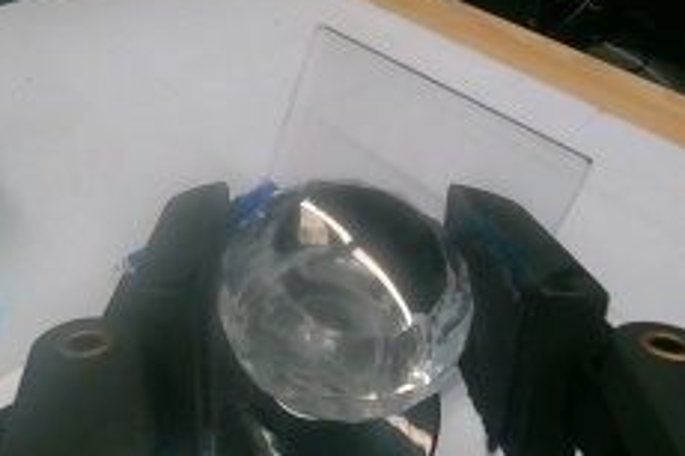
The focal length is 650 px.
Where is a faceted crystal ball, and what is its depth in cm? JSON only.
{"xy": [343, 284], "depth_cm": 8.9}
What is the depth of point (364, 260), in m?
0.090
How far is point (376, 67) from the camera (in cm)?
27.8
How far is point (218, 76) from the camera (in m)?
0.441
